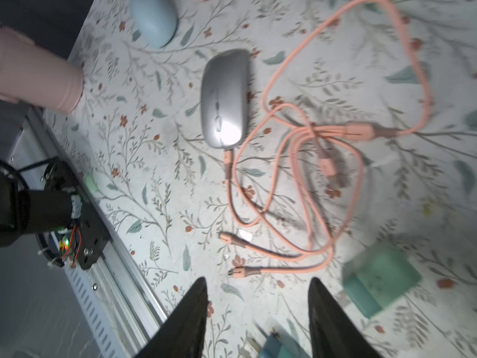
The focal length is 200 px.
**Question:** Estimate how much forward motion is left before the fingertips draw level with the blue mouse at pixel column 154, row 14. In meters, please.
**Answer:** about 0.273 m

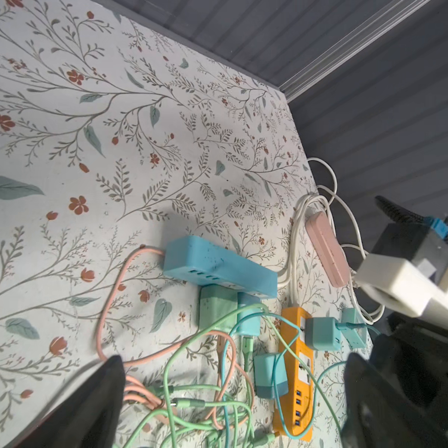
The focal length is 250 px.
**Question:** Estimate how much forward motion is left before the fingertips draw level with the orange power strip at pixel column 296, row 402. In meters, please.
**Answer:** about 0.135 m

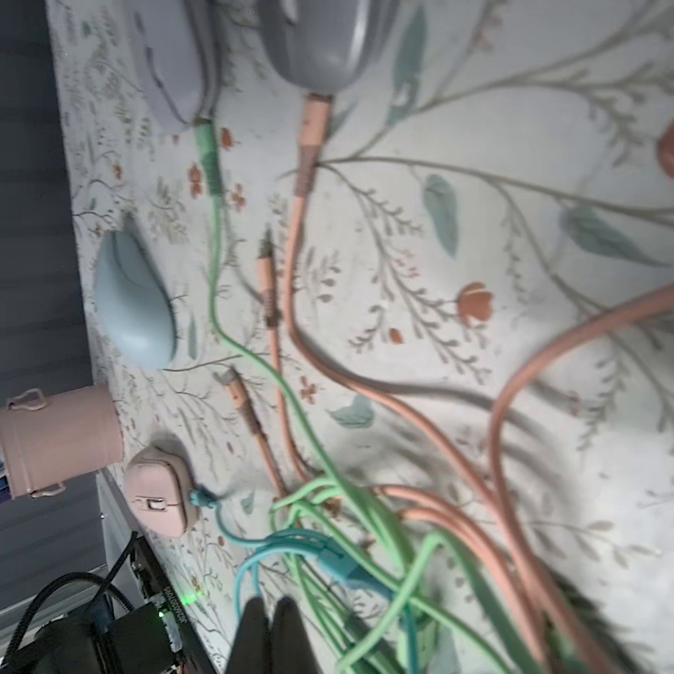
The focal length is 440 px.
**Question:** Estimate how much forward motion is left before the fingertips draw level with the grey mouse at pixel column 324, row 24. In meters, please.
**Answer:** about 0.088 m

